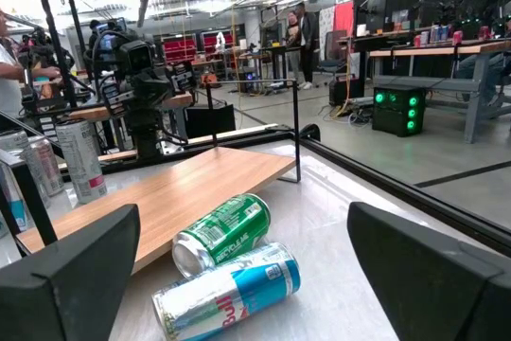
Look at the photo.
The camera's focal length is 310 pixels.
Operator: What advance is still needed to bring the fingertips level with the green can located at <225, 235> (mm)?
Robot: Still 202 mm.
